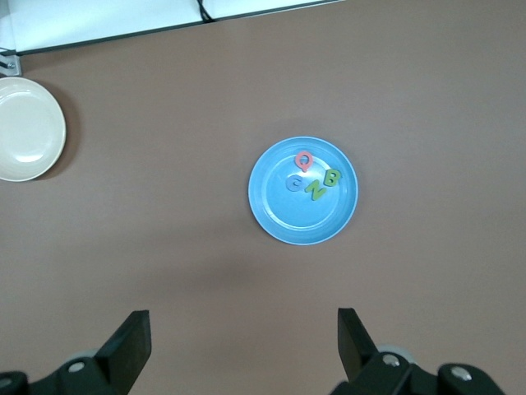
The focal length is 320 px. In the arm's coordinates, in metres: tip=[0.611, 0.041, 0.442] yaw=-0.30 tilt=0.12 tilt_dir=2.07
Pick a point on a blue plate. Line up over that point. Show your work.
Blue plate: at (288, 219)
Where the gripper would land: (276, 222)
Error right in the image: about 0.022 m
Error up in the image: about 0.006 m
Image right, in the arm's axes = (cos(yaw), sin(yaw)) = (cos(-0.30), sin(-0.30)) = (0.955, -0.296)
Image up, in the arm's axes = (-sin(yaw), cos(yaw)) = (0.296, 0.955)
Move = error right * image right + error up * image up = 0.022 * (0.955, -0.296) + 0.006 * (0.296, 0.955) = (0.023, -0.001) m
New position = tip + move = (0.611, 0.041) + (0.023, -0.001) = (0.634, 0.040) m
Length of the move = sqrt(0.023^2 + (-0.001)^2) = 0.023 m
Lined up before moving (within 0.02 m)? 0.023 >= 0.02, so no
